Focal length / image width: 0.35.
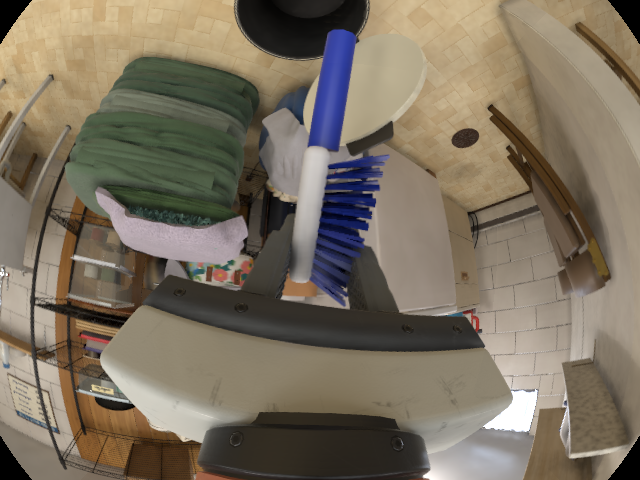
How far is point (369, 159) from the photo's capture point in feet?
0.41

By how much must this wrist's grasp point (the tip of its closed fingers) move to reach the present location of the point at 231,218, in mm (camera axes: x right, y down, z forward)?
(-256, -54, 407)

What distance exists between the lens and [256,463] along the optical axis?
0.081 ft

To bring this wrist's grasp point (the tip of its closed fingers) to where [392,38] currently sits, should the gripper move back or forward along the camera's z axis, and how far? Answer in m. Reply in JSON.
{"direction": "forward", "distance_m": 0.050}

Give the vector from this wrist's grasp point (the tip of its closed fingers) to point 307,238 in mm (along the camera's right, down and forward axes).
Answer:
(-9, 7, -66)

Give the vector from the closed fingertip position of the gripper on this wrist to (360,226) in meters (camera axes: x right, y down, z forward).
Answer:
(0.024, 0.000, -0.070)

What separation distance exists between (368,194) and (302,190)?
0.140 ft

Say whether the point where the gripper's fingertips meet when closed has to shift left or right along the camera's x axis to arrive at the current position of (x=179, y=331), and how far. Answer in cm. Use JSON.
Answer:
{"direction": "left", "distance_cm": 4.1}

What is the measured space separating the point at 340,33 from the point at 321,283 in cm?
18.3

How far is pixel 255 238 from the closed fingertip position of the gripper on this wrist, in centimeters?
151.0

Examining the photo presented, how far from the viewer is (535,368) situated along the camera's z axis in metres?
1.04

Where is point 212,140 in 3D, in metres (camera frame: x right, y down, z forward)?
(-0.314, -0.290, 0.565)

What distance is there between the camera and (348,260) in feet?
0.48

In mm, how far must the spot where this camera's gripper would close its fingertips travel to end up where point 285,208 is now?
915

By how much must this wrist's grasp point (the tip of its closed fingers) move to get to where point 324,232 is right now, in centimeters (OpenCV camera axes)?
(0.2, 0.3, -6.4)

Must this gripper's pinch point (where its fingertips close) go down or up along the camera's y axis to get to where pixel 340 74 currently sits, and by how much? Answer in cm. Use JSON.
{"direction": "up", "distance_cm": 10.0}

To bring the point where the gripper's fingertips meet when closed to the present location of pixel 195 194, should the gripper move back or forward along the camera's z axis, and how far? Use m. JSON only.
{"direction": "forward", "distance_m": 0.336}

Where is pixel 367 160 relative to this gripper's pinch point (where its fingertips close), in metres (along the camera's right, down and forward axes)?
(0.027, -0.039, -0.082)

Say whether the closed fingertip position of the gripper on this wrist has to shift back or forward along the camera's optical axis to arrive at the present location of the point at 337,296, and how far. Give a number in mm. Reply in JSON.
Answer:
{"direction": "back", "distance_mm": 52}

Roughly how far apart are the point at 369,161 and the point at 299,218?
0.06 m
